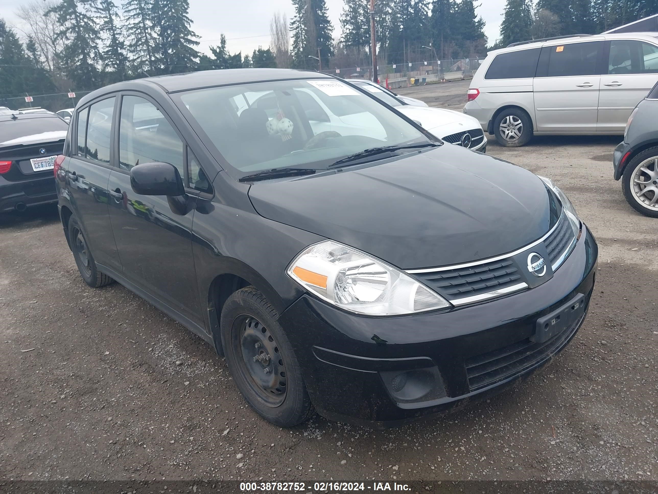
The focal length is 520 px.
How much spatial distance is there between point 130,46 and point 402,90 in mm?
31681

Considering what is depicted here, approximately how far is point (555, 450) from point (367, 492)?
2.95 feet

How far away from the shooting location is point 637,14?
4603 cm

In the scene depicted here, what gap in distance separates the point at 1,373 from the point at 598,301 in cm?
425

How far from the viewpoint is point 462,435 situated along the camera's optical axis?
2561 mm

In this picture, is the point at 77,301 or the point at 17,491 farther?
the point at 77,301

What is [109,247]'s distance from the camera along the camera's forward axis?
4.05 m

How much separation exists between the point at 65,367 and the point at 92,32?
58195 mm

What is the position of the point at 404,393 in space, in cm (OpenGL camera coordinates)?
(32, -63, -221)

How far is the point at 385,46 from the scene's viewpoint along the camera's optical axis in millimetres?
77125

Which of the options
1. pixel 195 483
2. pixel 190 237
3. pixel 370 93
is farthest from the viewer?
pixel 370 93

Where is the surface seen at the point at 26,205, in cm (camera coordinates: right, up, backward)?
(-426, 58, -729)

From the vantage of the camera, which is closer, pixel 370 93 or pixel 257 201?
pixel 257 201

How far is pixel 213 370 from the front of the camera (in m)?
3.35

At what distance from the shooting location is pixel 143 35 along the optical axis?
5503 centimetres

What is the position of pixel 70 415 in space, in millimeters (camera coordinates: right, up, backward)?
(-1512, -987, -3029)

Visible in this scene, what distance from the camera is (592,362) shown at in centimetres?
302

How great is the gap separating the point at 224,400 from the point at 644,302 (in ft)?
9.74

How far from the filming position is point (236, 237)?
2.58m

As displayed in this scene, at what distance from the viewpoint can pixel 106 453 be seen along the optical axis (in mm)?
2686

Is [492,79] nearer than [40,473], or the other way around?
[40,473]

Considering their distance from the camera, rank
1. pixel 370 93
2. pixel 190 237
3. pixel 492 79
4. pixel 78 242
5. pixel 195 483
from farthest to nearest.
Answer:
1. pixel 492 79
2. pixel 78 242
3. pixel 370 93
4. pixel 190 237
5. pixel 195 483

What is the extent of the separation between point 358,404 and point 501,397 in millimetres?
983
